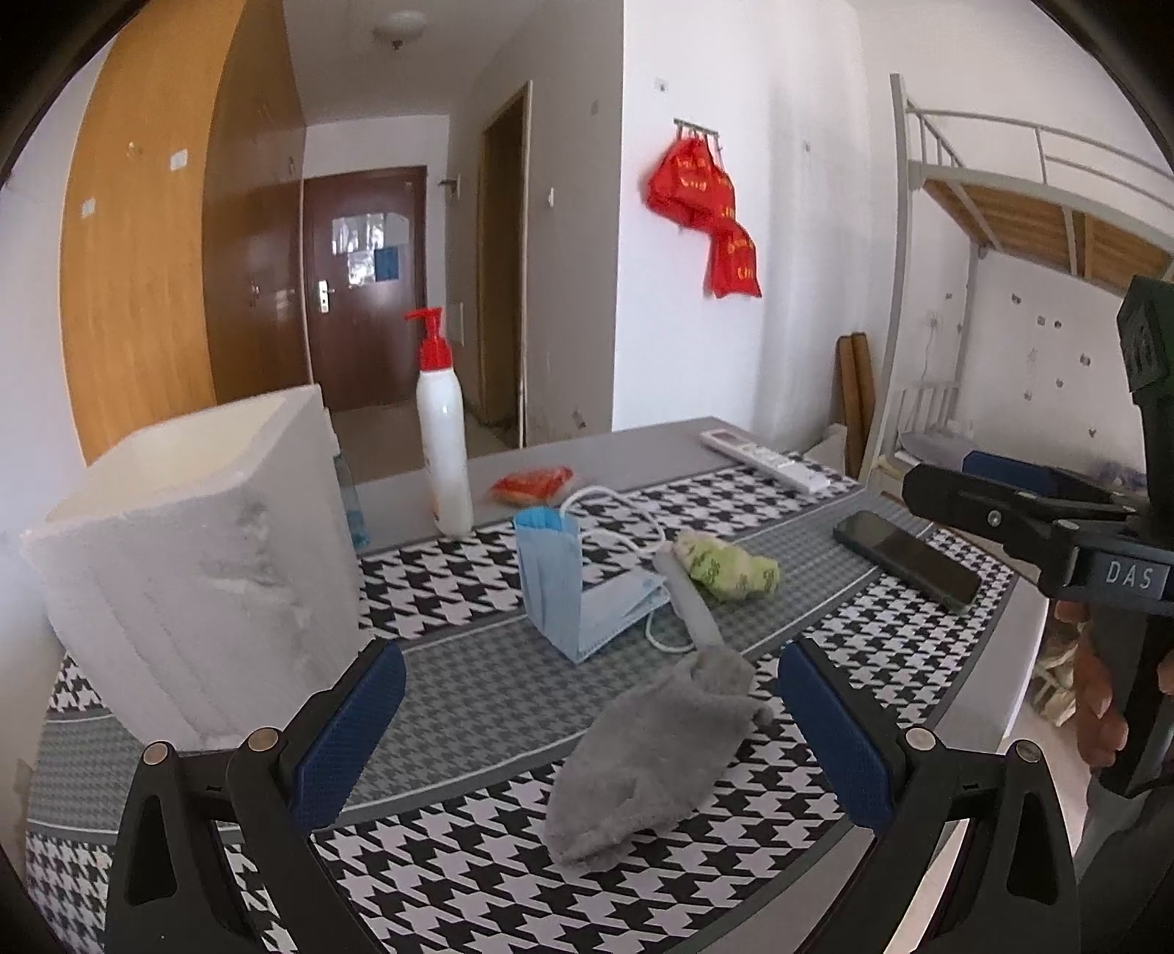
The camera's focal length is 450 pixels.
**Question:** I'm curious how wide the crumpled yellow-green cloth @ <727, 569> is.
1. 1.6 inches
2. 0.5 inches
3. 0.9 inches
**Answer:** 1

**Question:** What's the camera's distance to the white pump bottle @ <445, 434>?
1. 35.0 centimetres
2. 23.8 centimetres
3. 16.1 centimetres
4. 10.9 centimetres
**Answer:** 1

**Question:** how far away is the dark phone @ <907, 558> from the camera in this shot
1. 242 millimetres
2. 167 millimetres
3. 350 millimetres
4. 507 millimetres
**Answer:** 3

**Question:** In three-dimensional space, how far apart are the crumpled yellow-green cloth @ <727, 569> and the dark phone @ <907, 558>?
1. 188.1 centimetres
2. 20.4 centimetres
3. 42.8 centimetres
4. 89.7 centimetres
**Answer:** 2

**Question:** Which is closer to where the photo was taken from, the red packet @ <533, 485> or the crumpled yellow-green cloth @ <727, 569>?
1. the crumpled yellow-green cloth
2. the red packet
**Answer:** 1

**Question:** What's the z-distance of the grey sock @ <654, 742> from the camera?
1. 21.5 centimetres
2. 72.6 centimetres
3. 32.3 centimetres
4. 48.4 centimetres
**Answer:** 1

